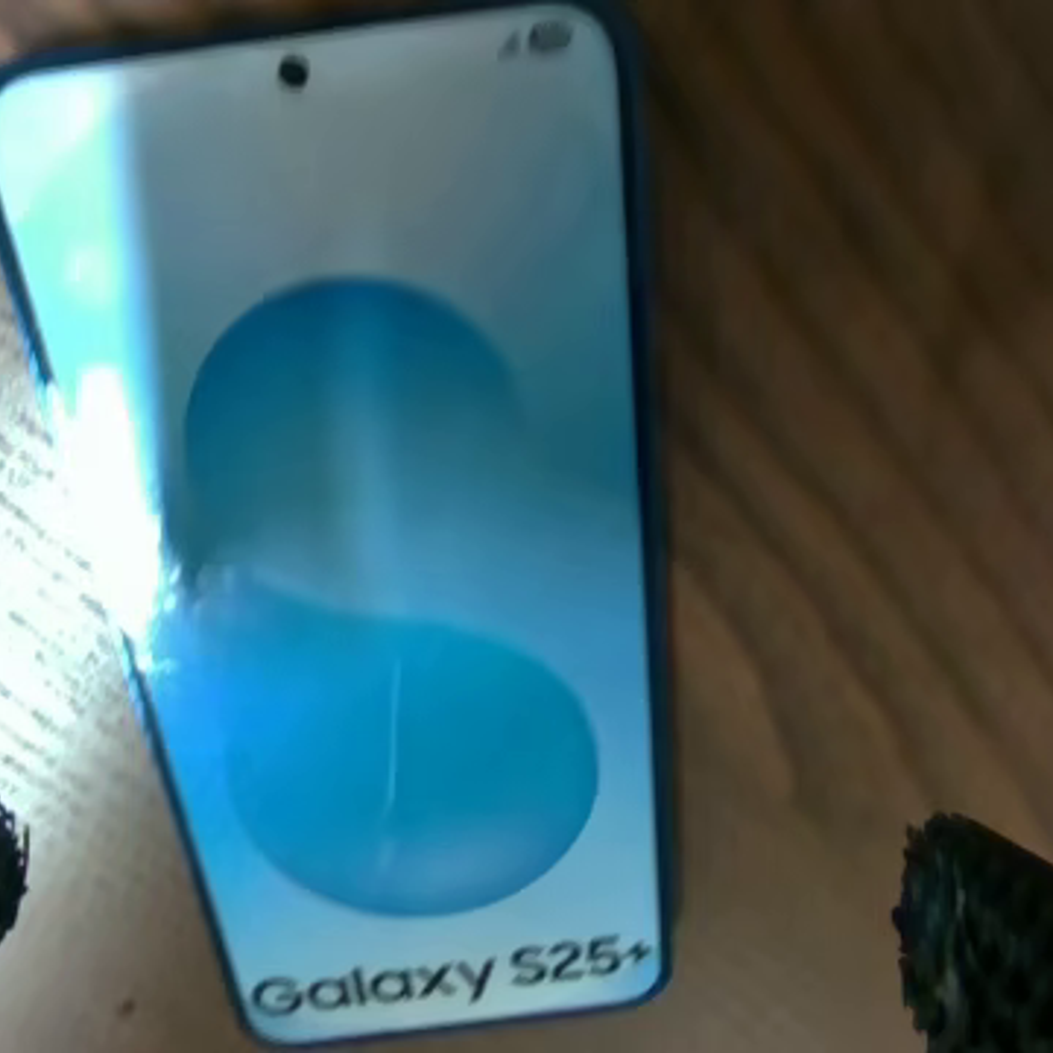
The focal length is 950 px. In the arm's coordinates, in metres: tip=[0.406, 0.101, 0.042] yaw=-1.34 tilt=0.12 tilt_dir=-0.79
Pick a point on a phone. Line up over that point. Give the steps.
Phone: pixel (317, 214)
Going straight down, the gripper lands at: (419, 647)
Error right in the picture ≈ -0.012 m
Error up in the picture ≈ 0.058 m
Picture right, in the arm's axes = (cos(yaw), sin(yaw)) = (cos(-1.34), sin(-1.34)) = (0.229, -0.973)
Picture up, in the arm's axes = (-sin(yaw), cos(yaw)) = (0.973, 0.229)
Move = error right · picture right + error up · picture up = -0.012 · (0.229, -0.973) + 0.058 · (0.973, 0.229) = (0.054, 0.025) m
Target = tip + move = (0.406, 0.101) + (0.054, 0.025) = (0.460, 0.126) m
Distance to move = √(0.054² + 0.025²) = 0.060 m
Lined up before moving (within 0.02 m)? 0.060 ≥ 0.02, so no
